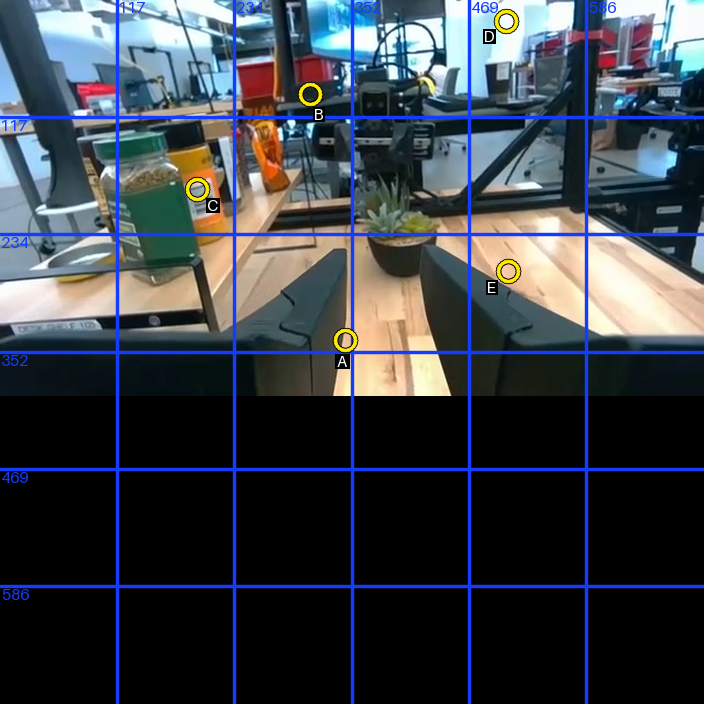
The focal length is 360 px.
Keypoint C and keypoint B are 78.1cm apart.
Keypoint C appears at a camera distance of 31.3cm.
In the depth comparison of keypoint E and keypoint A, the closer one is keypoint A.
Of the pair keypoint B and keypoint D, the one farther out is keypoint D.
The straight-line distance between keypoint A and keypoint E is 25.8cm.
